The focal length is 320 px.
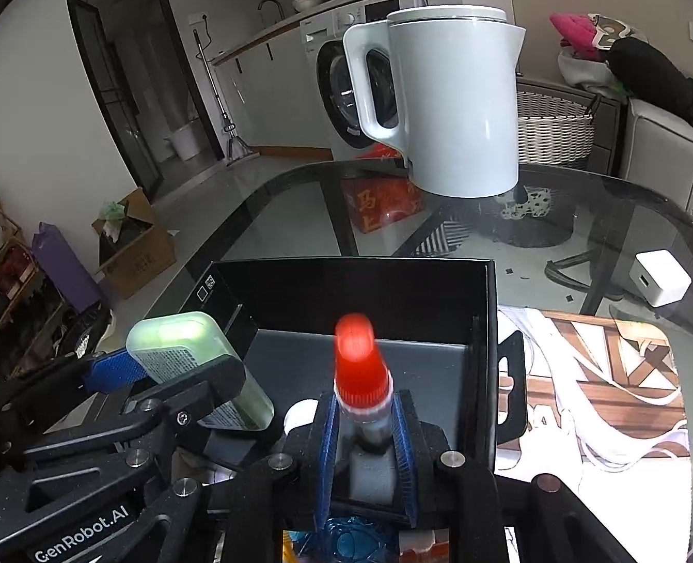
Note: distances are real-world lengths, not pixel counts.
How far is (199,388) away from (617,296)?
0.953 ft

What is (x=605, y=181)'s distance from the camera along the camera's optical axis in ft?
1.069

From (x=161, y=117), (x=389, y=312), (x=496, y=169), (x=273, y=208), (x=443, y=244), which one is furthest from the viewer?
(x=161, y=117)

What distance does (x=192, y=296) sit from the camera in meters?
0.184

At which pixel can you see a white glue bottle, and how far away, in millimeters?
(361, 410), 104 millimeters

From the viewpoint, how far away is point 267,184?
507 millimetres

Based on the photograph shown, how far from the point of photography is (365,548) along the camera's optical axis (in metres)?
0.109

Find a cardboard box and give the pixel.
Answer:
(139,254)

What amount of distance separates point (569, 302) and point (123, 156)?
183.4 centimetres

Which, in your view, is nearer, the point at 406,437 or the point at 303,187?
the point at 406,437

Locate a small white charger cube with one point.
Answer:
(660, 277)

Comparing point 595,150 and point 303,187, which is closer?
point 303,187

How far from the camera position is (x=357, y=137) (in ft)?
3.964

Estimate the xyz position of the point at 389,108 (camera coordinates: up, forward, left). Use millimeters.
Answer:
(639, 1029, -144)

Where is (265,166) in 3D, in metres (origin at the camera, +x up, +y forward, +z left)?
(0.771, 1.964, 0.535)

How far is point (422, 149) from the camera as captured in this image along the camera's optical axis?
33.5cm

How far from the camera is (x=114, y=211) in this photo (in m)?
1.115

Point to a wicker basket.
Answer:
[552,131]

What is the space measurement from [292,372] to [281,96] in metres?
1.867

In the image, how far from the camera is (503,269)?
0.239 meters

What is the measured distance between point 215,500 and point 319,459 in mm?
31
